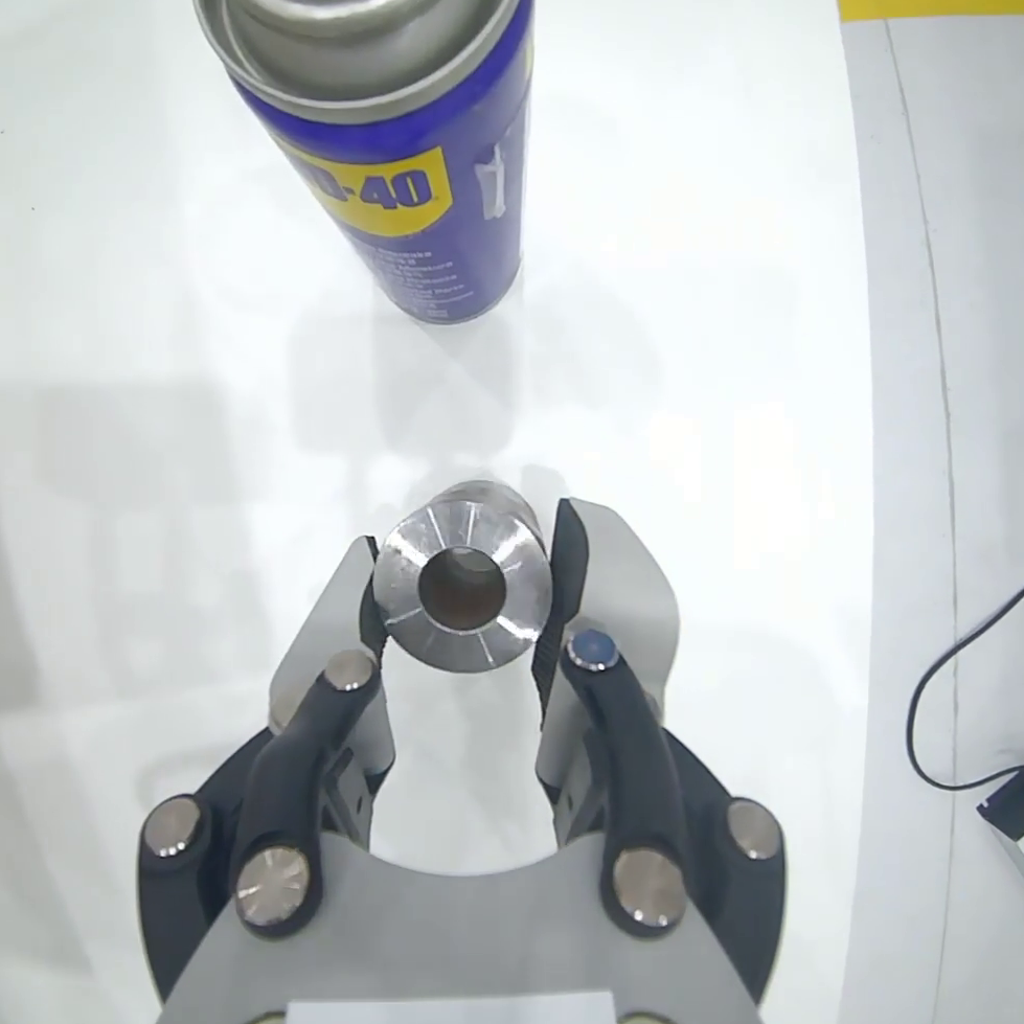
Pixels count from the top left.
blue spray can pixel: (400, 144)
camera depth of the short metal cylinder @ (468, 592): 10.3 cm
